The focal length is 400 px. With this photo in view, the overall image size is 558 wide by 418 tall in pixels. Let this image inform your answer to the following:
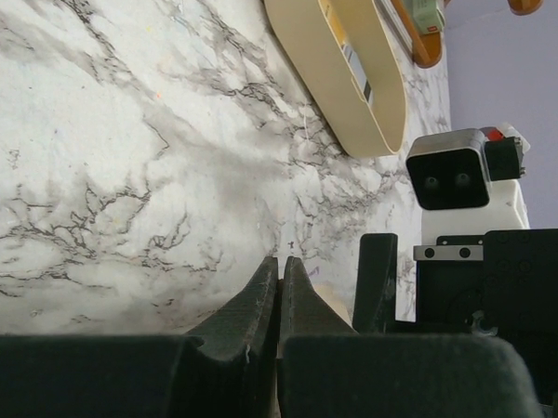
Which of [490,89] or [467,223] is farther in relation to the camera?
[490,89]

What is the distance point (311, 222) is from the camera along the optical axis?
30.7 cm

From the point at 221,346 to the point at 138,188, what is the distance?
13.0cm

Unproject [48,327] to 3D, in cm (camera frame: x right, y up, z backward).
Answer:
(-8.3, -4.3, -14.9)

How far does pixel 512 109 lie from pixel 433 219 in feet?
2.207

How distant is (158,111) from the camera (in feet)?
0.650

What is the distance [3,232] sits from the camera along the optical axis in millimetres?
140

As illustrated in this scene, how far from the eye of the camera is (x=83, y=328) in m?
0.159

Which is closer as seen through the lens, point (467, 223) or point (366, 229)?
point (467, 223)

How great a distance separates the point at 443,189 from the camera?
23.2 cm

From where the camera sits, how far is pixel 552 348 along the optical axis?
0.186 meters

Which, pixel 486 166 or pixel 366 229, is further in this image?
pixel 366 229

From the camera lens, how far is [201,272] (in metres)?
0.211

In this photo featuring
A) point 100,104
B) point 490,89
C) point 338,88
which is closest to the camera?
point 100,104

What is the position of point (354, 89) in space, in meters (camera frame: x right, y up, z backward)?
(0.057, 0.089, -0.297)

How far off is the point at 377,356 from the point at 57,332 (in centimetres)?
15.2

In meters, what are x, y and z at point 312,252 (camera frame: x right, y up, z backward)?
(0.026, -0.033, -0.307)

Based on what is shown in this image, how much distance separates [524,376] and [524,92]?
0.899 meters

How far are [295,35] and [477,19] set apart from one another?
0.748 meters

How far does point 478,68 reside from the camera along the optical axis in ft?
2.696

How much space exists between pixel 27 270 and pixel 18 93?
0.063 meters

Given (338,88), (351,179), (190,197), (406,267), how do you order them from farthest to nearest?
(406,267), (351,179), (338,88), (190,197)

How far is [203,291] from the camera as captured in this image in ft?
0.692
